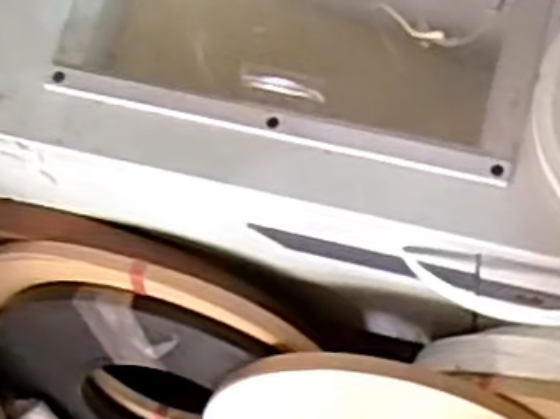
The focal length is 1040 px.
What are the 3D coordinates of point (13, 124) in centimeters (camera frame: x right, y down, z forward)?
(-21.0, -6.7, 86.2)

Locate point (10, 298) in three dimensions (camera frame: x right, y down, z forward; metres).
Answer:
(-0.282, 0.095, 1.136)

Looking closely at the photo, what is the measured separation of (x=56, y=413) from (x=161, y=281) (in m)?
0.326

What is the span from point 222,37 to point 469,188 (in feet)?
0.759

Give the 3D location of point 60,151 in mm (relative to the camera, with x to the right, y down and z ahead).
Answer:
(-172, -45, 859)

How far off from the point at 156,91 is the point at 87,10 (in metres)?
0.106

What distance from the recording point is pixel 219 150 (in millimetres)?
833

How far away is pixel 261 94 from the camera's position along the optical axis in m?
0.819

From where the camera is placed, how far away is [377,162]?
31.73 inches

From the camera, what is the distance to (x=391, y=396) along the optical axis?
1.046 meters

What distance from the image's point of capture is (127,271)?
39.26 inches

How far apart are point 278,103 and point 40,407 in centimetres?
57.2

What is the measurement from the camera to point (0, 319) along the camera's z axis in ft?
3.768

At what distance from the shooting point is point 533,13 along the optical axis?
0.808 meters

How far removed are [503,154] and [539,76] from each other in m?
0.066

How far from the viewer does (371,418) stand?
106.4 cm

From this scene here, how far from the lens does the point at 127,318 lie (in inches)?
40.31
